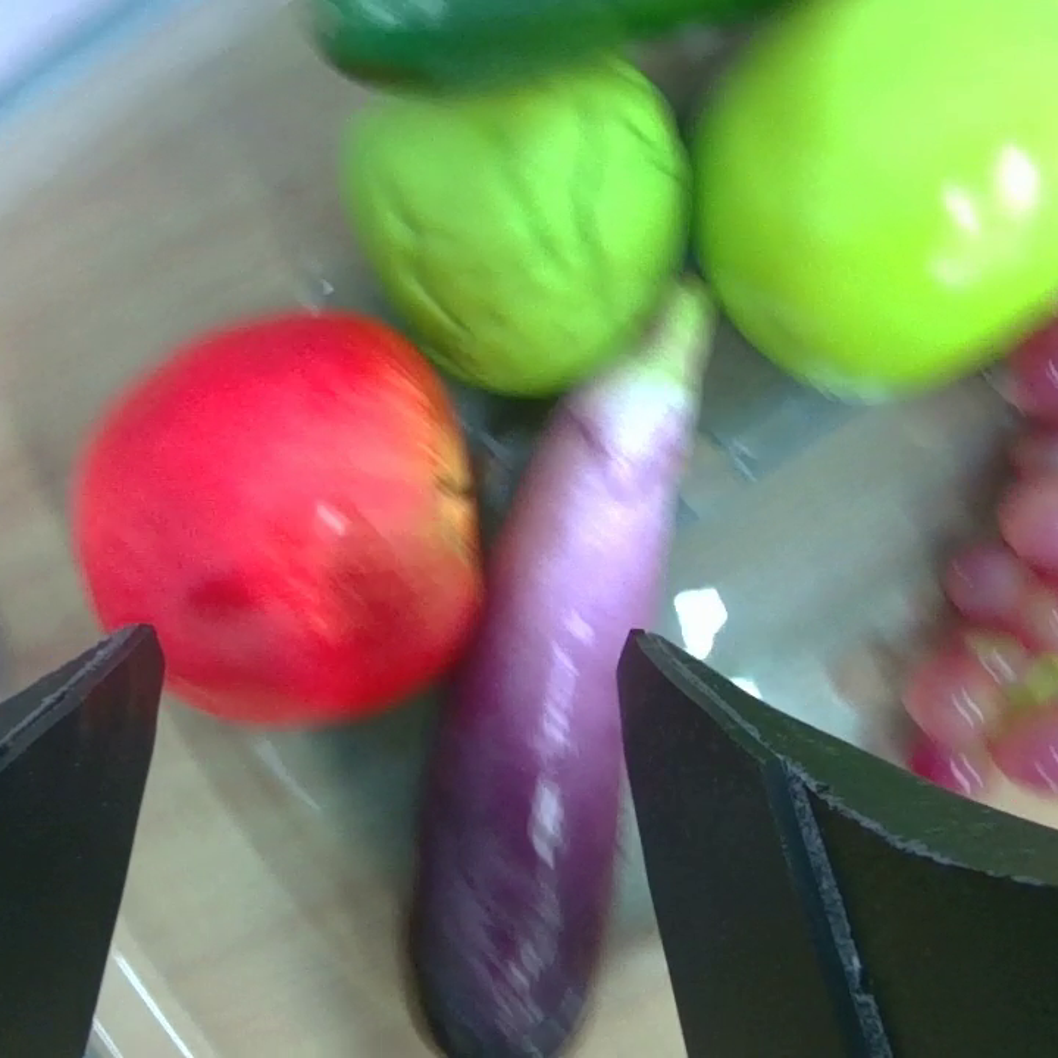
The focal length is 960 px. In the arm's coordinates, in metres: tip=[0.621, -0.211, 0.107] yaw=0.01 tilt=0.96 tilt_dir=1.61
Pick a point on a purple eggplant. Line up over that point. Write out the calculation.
Purple eggplant: at (559, 682)
Spot straight below the gripper: (395, 654)
Error right in the image: about 0.032 m
Error up in the image: about -0.006 m
Image right, in the arm's axes = (cos(yaw), sin(yaw)) = (cos(0.01), sin(0.01)) = (1.000, 0.010)
Image up, in the arm's axes = (-sin(yaw), cos(yaw)) = (-0.010, 1.000)
Move = error right * image right + error up * image up = 0.032 * (1.000, 0.010) + (-0.006) * (-0.010, 1.000) = (0.032, -0.006) m
Target = tip + move = (0.621, -0.211) + (0.032, -0.006) = (0.653, -0.217) m
Length of the move = sqrt(0.032^2 + (-0.006)^2) = 0.033 m
Lined up already (within 0.02 m)? 0.033 >= 0.02, so no
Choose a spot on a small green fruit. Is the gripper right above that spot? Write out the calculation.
Small green fruit: at (519, 222)
Spot straight below the gripper: (395, 654)
Error right in the image: about 0.021 m
Error up in the image: about 0.075 m
Image right, in the arm's axes = (cos(yaw), sin(yaw)) = (cos(0.01), sin(0.01)) = (1.000, 0.010)
Image up, in the arm's axes = (-sin(yaw), cos(yaw)) = (-0.010, 1.000)
Move = error right * image right + error up * image up = 0.021 * (1.000, 0.010) + 0.075 * (-0.010, 1.000) = (0.020, 0.075) m
Target = tip + move = (0.621, -0.211) + (0.020, 0.075) = (0.641, -0.136) m
Length of the move = sqrt(0.020^2 + 0.075^2) = 0.078 m
Lined up (within 0.02 m)? 0.078 >= 0.02, so no
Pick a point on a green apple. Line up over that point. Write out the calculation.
Green apple: at (922, 166)
Spot straight below the gripper: (395, 654)
Error right in the image: about 0.086 m
Error up in the image: about 0.080 m
Image right, in the arm's axes = (cos(yaw), sin(yaw)) = (cos(0.01), sin(0.01)) = (1.000, 0.010)
Image up, in the arm's axes = (-sin(yaw), cos(yaw)) = (-0.010, 1.000)
Move = error right * image right + error up * image up = 0.086 * (1.000, 0.010) + 0.080 * (-0.010, 1.000) = (0.085, 0.081) m
Target = tip + move = (0.621, -0.211) + (0.085, 0.081) = (0.706, -0.130) m
Length of the move = sqrt(0.085^2 + 0.081^2) = 0.117 m
Lined up already (within 0.02 m)? 0.117 >= 0.02, so no
